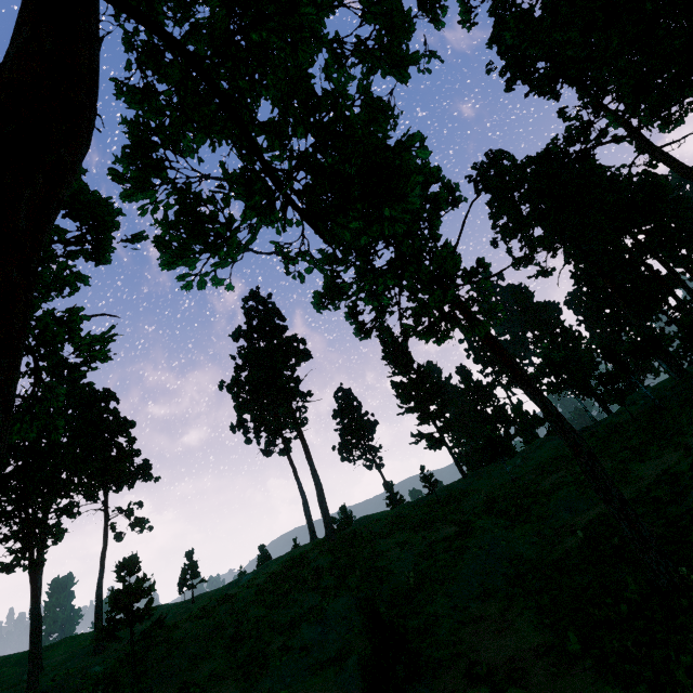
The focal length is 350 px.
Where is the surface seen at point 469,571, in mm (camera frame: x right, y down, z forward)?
(5924, 10831, 16703)

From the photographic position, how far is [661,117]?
59.4 ft

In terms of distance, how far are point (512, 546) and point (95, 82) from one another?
21.3 metres

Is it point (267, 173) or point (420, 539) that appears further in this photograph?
point (420, 539)

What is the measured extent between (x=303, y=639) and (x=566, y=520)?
14.1 metres

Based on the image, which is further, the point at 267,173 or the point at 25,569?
the point at 25,569

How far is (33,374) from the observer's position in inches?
286

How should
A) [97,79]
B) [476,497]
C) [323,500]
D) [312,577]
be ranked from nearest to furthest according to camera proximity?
[97,79] → [312,577] → [476,497] → [323,500]

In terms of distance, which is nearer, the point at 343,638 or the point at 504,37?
the point at 343,638

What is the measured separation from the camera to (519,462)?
38.2 metres

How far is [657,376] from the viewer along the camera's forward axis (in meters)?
68.1

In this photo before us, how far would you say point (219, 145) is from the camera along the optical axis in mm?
5574

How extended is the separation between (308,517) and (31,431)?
3997cm

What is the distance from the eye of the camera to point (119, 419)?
3678 centimetres

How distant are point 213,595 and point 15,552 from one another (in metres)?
16.5

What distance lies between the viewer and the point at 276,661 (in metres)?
15.2

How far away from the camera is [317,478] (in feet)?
111

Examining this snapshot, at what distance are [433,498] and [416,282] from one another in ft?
97.1

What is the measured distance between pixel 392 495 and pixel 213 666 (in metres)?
35.5

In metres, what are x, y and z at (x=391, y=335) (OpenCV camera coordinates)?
(2.27, -0.57, 17.47)

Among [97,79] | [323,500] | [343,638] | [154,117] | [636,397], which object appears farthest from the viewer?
[636,397]

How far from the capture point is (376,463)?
5306 centimetres

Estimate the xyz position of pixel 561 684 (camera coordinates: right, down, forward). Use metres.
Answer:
(5.29, 8.32, 8.52)
